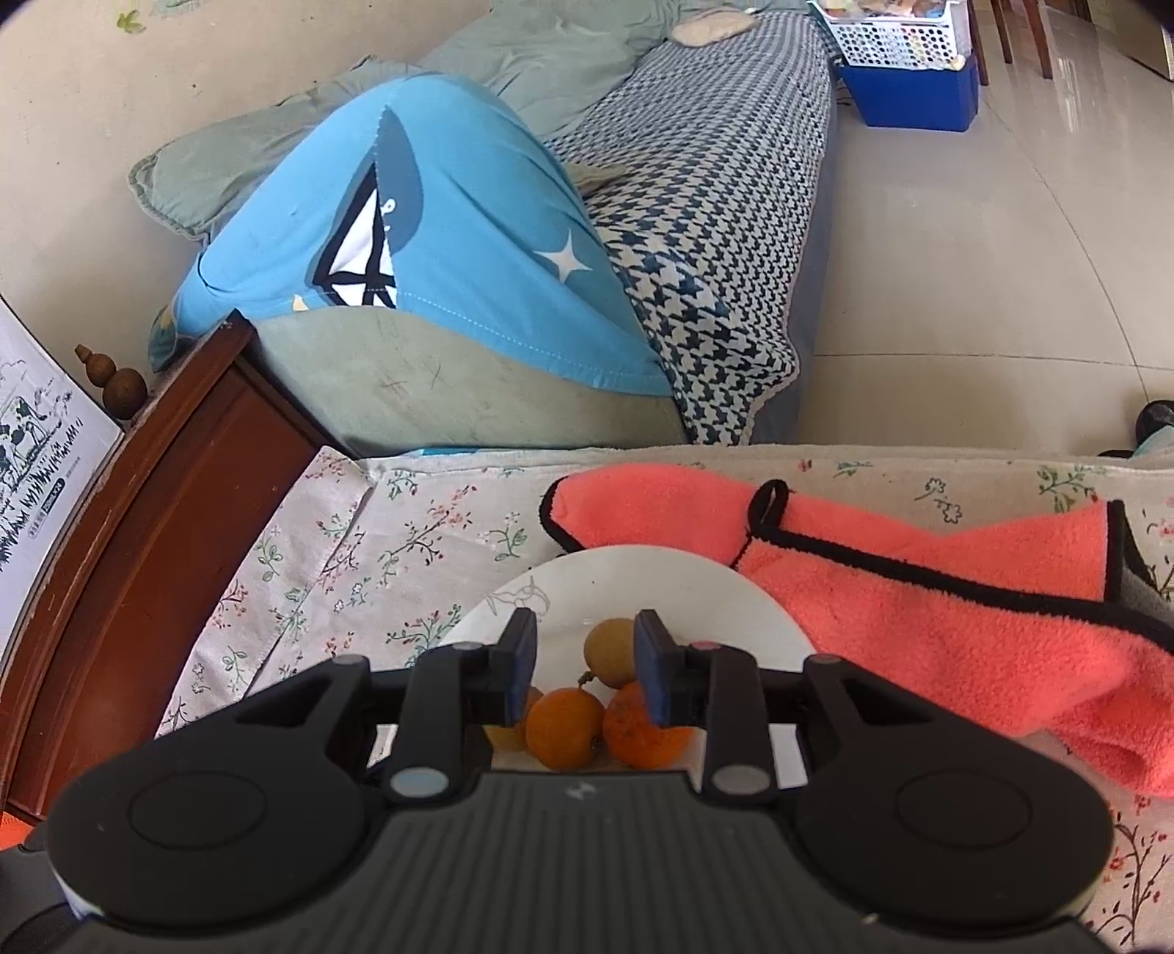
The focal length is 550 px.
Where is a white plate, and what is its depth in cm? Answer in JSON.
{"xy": [698, 597], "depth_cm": 19.9}
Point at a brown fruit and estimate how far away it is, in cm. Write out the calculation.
Location: (609, 647)
Endpoints: (607, 619), (610, 687)
Span in the image = √((610 − 607)² + (687 − 619)²) = 68 px
Physical span ≈ 2.5 cm
Depth = focal length × physical span ÷ span in the image = 550 × 2.5 ÷ 68 = 20.2 cm
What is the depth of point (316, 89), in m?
0.675
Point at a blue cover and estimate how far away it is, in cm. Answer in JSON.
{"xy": [422, 200], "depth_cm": 22.2}
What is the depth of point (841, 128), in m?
1.169
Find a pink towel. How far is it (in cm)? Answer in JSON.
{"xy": [1033, 624], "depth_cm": 10.6}
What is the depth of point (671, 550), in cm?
21.5
